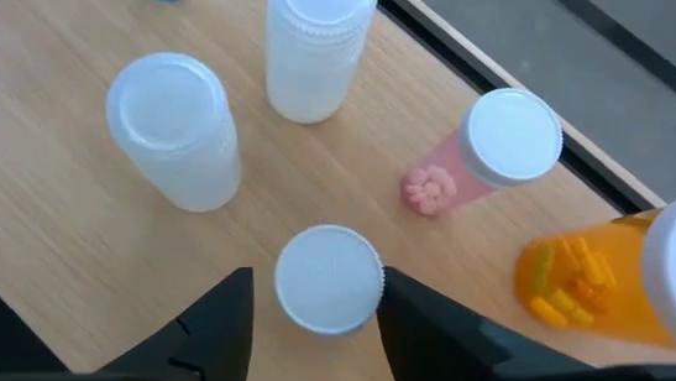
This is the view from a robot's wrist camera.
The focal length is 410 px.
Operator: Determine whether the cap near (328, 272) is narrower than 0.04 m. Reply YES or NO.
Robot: YES
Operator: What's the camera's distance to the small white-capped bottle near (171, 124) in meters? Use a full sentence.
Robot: The distance between the camera and the small white-capped bottle near (171, 124) comes out to 0.113 m.
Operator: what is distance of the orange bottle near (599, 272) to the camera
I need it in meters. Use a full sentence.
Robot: From the viewpoint of this photo, the orange bottle near (599, 272) is 0.131 m away.
